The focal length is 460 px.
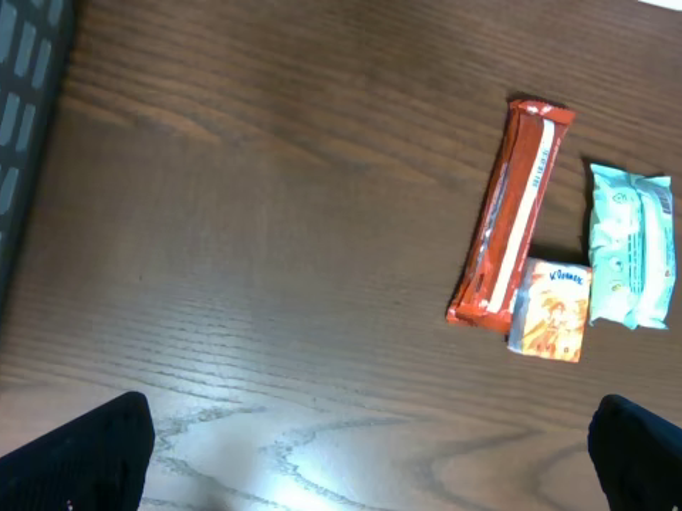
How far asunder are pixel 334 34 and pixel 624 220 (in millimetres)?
256

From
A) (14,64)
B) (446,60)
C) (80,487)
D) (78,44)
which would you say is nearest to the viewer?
(80,487)

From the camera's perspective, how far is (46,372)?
31.9 cm

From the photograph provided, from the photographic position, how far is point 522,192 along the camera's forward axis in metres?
0.34

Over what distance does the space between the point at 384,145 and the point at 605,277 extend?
196 mm

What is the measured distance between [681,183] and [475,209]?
0.638 feet

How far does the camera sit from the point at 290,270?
0.34m

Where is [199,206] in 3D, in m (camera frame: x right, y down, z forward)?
(-0.098, -0.034, 0.327)

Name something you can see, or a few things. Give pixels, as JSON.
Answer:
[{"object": "scanner", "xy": [679, 3]}]

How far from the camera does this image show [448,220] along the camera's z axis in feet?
1.16

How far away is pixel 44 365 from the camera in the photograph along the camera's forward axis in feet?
1.04

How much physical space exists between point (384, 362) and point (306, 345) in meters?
0.06

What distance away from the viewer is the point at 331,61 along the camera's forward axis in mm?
334

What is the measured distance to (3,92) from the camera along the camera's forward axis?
0.24 meters

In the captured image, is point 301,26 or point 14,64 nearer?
point 14,64

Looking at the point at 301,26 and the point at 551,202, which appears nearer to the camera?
the point at 301,26

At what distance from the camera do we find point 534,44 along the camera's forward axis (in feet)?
1.17

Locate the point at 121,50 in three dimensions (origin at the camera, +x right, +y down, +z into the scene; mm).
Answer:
(-146, -137, 315)
